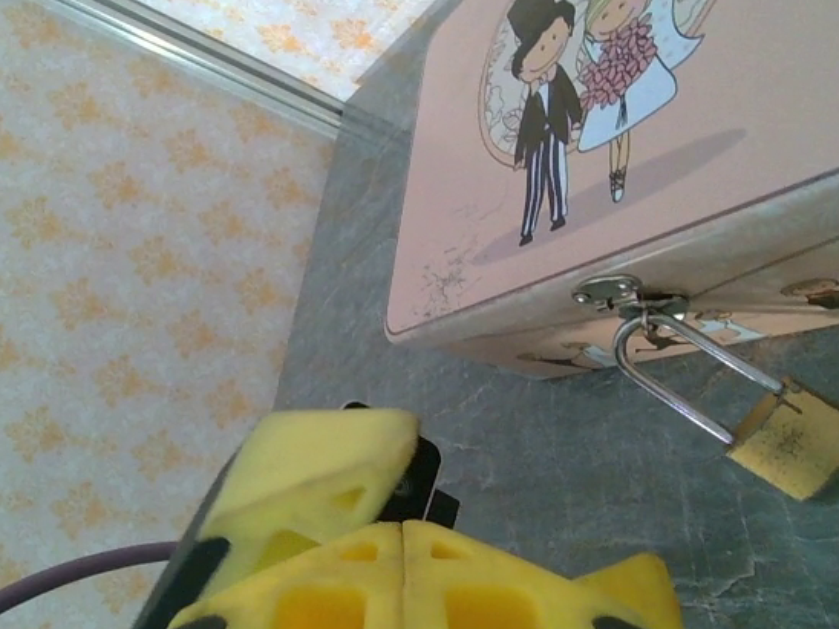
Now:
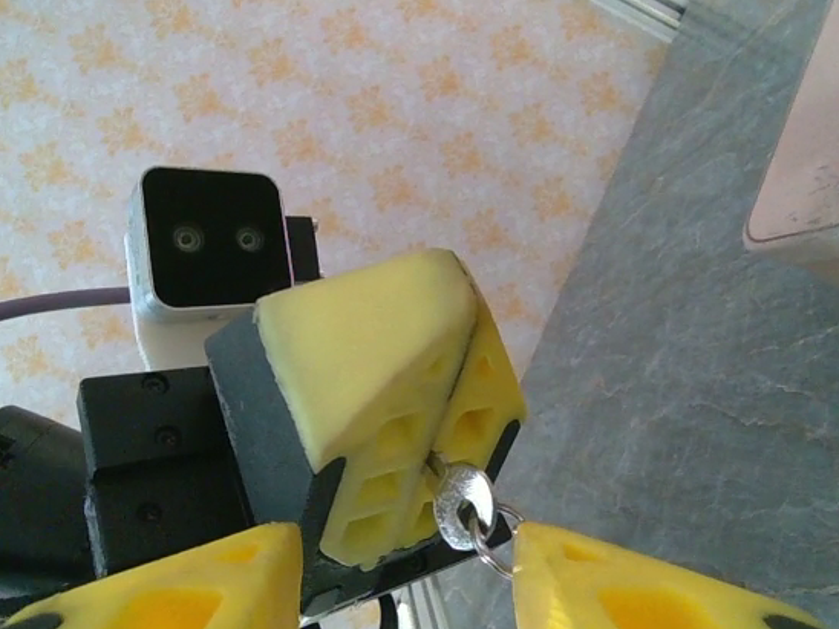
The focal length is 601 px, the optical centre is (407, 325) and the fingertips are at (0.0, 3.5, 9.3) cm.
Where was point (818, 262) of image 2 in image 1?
[441, 345]
